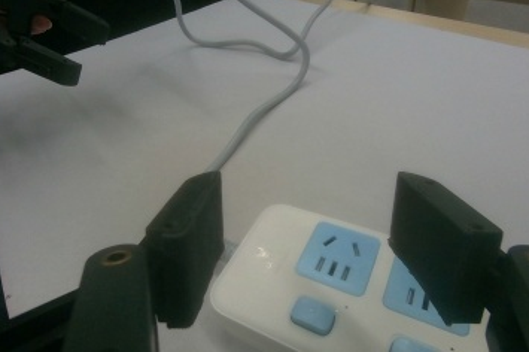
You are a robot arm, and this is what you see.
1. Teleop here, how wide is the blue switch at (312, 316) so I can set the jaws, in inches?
0.5 in
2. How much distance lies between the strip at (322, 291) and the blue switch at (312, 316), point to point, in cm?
1.3 cm
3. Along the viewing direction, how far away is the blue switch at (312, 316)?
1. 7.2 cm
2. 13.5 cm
2. 13.5 cm
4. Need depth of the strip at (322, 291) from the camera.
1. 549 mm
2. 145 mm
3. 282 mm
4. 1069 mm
2. 145 mm
